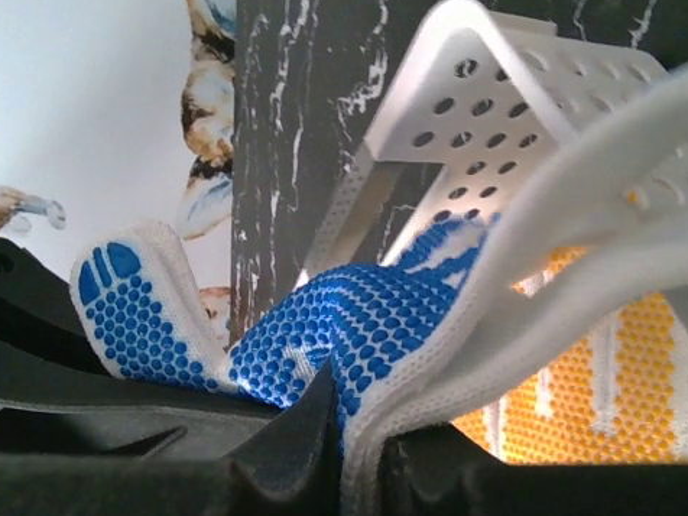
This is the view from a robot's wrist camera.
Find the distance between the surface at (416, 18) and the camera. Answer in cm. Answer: 29.6
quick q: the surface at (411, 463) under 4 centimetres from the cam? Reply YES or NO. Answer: NO.
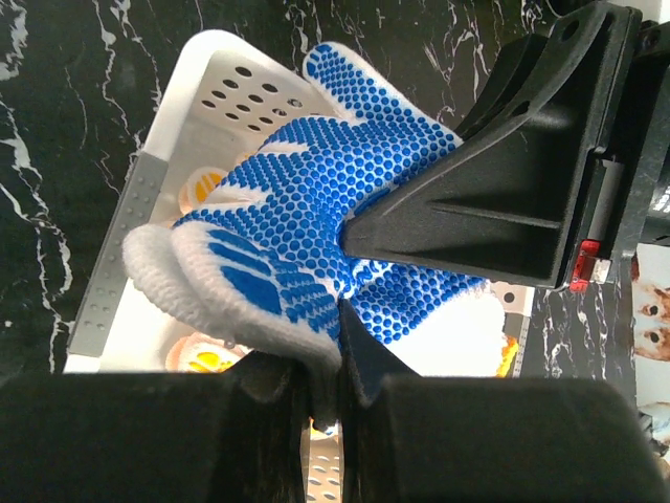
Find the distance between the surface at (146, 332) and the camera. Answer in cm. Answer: 23.5
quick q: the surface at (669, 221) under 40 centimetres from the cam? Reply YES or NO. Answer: YES.
